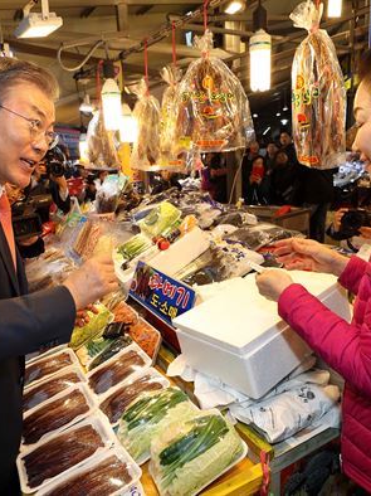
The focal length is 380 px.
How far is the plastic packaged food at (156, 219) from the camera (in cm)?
267.6
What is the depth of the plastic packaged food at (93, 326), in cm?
226.2
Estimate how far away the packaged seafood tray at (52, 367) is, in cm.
209.8
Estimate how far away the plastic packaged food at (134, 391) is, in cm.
170.4
